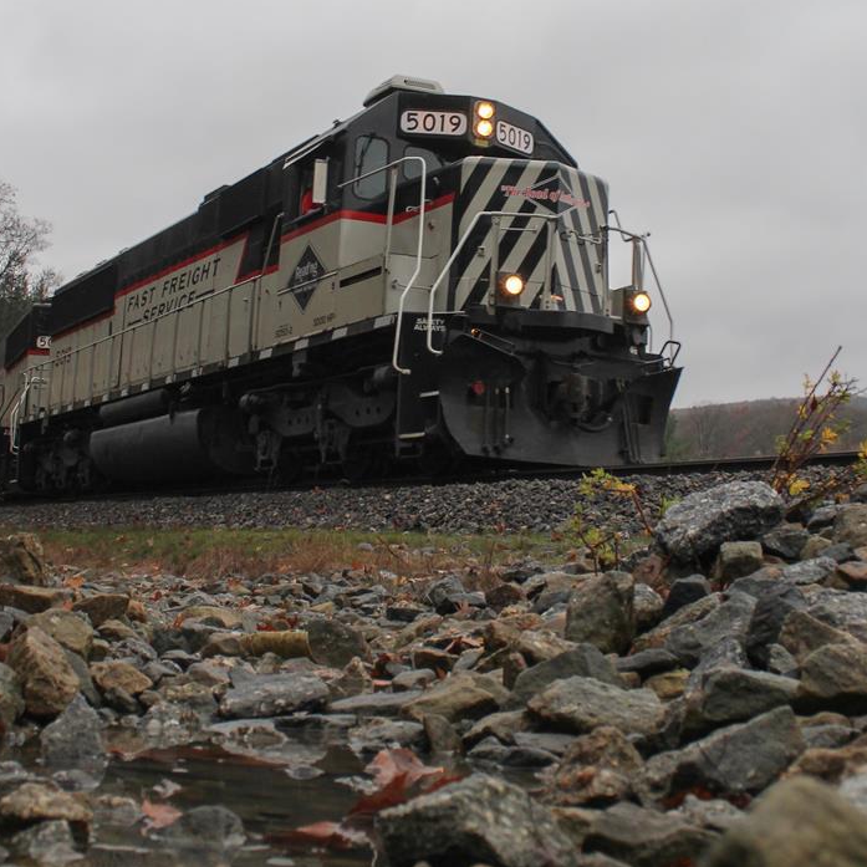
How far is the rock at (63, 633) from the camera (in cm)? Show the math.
Edges: (36, 616), (91, 648)
Actual size ≈ 25.4 cm
Size in the image = √((91 − 36)² + (648 − 616)²) = 64 px
Focal length ≈ 1380 px
Distance = focal length × actual size ÷ size in the image = 1380 × 25.4 ÷ 64 = 547.7 cm
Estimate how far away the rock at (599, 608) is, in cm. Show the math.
Edges: (602, 573), (602, 653)
Actual size ≈ 31.5 cm
Size in the image = 653 − 573 = 80 px
Distance = focal length × actual size ÷ size in the image = 1380 × 31.5 ÷ 80 = 543.4 cm
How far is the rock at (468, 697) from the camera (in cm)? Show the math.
Edges: (416, 707), (510, 693)
Actual size ≈ 31.6 cm
Size in the image = √((510 − 416)² + (707 − 693)²) = 95 px
Distance = focal length × actual size ÷ size in the image = 1380 × 31.6 ÷ 95 = 459.0 cm
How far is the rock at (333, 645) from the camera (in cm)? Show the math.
Edges: (307, 643), (367, 643)
Actual size ≈ 27.6 cm
Size in the image = 367 − 307 = 60 px
Distance = focal length × actual size ÷ size in the image = 1380 × 27.6 ÷ 60 = 634.8 cm
